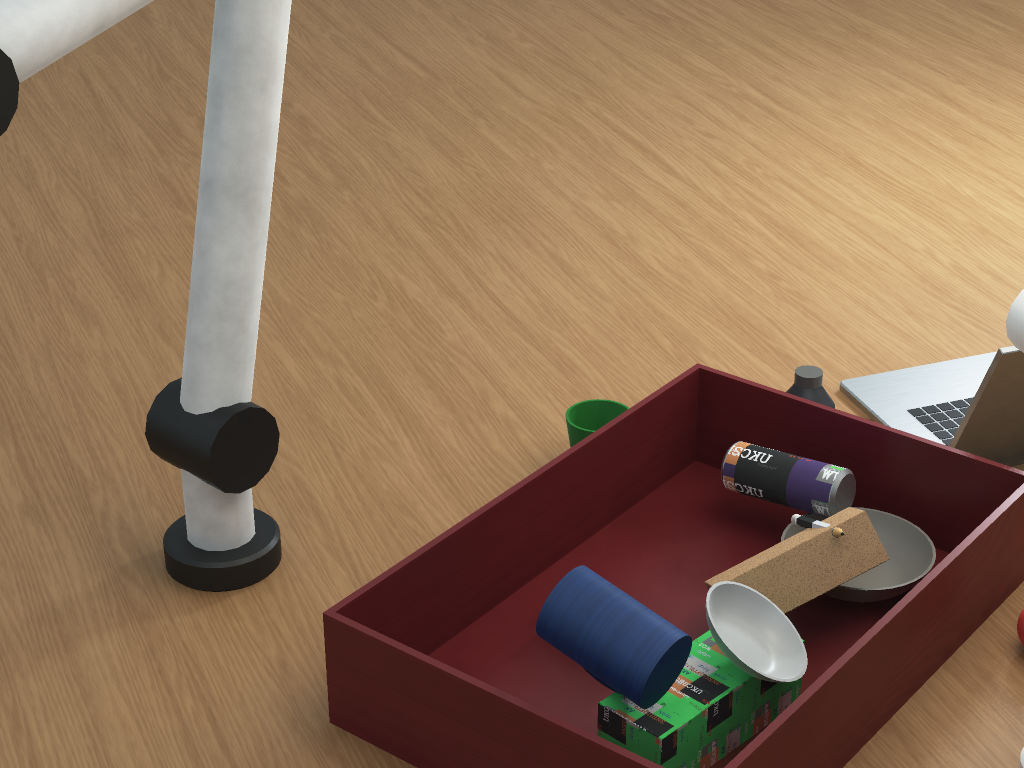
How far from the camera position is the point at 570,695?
177.4 centimetres

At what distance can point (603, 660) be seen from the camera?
5.199 ft

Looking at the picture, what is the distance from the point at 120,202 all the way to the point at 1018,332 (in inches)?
67.58

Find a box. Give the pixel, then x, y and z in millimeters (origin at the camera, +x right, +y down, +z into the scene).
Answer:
(811,561), at (281, 166, 1803)

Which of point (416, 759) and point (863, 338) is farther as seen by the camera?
point (863, 338)

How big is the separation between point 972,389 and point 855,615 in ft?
1.628

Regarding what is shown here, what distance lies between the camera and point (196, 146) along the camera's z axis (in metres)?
3.034

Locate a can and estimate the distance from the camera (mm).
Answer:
(787, 479), 1960 mm

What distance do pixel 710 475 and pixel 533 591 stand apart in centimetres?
29.9

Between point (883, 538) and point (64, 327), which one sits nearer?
point (883, 538)

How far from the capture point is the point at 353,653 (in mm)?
1684

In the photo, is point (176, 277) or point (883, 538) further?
point (176, 277)

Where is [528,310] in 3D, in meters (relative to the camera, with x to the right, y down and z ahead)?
(0.021, -0.096, 2.502)

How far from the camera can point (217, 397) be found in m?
1.863

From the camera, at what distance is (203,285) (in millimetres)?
1832

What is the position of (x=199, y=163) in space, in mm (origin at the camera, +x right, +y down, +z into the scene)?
(-482, -340, 2970)

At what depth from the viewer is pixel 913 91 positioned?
324.2 cm

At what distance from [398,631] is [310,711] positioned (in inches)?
4.25

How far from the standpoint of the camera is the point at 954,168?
2.932 m
